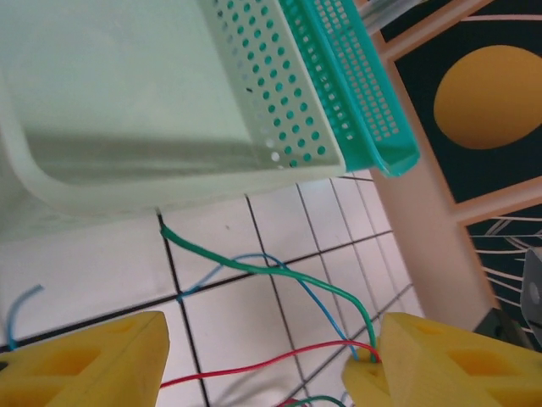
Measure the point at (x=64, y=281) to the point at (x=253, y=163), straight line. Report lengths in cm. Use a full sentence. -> The distance of the point at (x=64, y=281) from the point at (x=253, y=163) is about 20.2 centimetres.
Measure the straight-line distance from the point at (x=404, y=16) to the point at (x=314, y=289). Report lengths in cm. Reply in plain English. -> Straight-line distance, the point at (x=404, y=16) to the point at (x=314, y=289): 59.8 centimetres.
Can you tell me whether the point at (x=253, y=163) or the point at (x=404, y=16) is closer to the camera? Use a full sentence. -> Checking the point at (x=253, y=163) against the point at (x=404, y=16), the one with less depth is the point at (x=253, y=163).
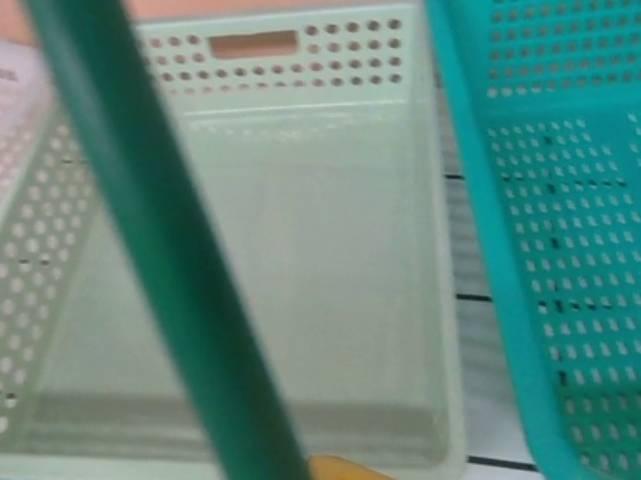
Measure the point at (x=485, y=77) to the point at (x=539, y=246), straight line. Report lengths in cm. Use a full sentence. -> The distance of the point at (x=485, y=77) from the point at (x=539, y=246) is about 13.5 centimetres.
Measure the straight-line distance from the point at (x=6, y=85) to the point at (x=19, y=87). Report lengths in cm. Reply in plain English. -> Straight-line distance, the point at (x=6, y=85) to the point at (x=19, y=87): 1.3 centimetres.
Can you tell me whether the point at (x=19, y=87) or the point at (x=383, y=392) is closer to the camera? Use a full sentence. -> Checking the point at (x=19, y=87) against the point at (x=383, y=392), the one with less depth is the point at (x=383, y=392).
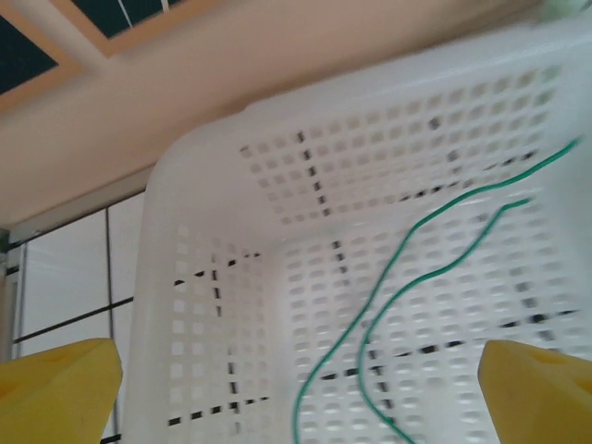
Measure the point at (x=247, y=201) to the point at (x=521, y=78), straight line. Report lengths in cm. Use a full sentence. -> The distance of the point at (x=247, y=201) from the point at (x=521, y=78) is about 16.3 centimetres.
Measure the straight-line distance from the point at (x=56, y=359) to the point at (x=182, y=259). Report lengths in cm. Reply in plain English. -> Straight-line distance, the point at (x=56, y=359) to the point at (x=182, y=259): 11.9 centimetres.
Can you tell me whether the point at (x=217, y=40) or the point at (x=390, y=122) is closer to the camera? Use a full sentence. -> Checking the point at (x=217, y=40) against the point at (x=390, y=122), the one with less depth is the point at (x=390, y=122).
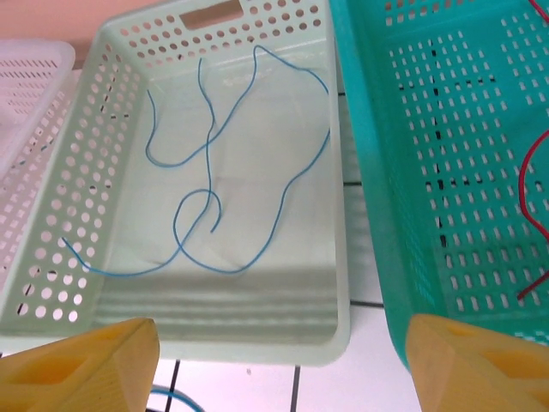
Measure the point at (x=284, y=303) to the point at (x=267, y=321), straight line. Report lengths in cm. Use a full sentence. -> The distance of the point at (x=284, y=303) from the point at (x=267, y=321) is about 1.9 centimetres.
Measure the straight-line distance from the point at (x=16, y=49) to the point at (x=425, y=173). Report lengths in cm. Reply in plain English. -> Straight-line distance, the point at (x=16, y=49) to the point at (x=425, y=173): 43.2 centimetres.
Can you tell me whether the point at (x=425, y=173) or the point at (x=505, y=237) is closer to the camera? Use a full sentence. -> Checking the point at (x=425, y=173) against the point at (x=505, y=237), the one with less depth is the point at (x=505, y=237).
